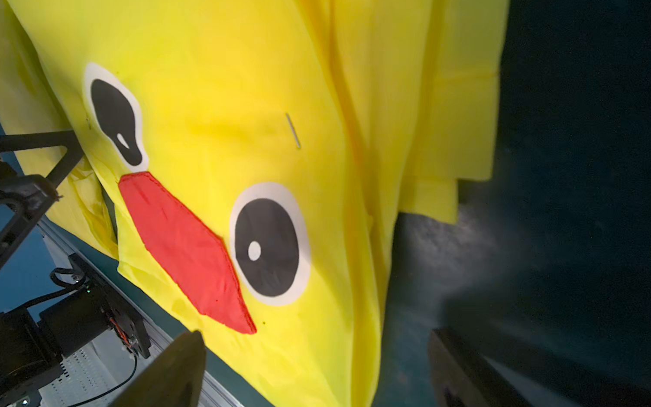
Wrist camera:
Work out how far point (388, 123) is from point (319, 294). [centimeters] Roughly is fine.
Looks like 7 centimeters.

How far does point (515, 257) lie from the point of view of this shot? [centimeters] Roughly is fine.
I'd say 8 centimeters.

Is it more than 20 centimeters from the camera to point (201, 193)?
no

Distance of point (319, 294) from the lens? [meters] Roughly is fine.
0.11 meters.

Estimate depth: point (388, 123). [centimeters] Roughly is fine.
Estimated at 8 centimeters.

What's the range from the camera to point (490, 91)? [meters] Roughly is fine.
Approximately 0.07 meters.

